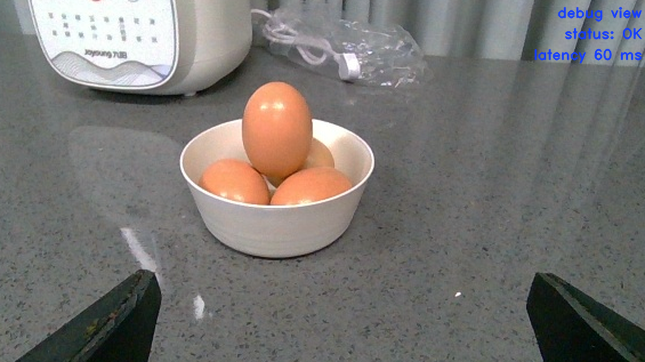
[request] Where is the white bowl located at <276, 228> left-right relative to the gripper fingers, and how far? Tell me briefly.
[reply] Close to 2.0cm left.
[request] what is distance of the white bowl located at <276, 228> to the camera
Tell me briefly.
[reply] 24.7cm or so.
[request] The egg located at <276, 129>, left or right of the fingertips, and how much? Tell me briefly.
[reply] Should be 2.1cm left.
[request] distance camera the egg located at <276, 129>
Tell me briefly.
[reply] About 26.4cm.
